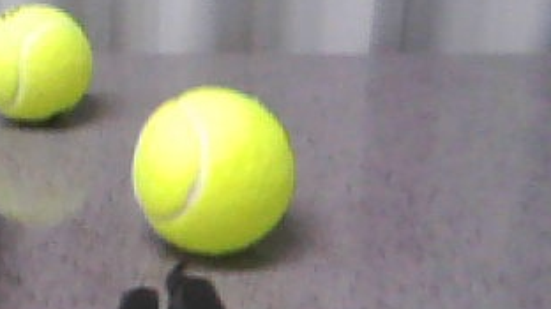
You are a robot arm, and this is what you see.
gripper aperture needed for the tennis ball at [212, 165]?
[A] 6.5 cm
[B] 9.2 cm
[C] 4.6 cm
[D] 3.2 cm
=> [A]
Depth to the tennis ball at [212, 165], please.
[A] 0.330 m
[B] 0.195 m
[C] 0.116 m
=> [A]
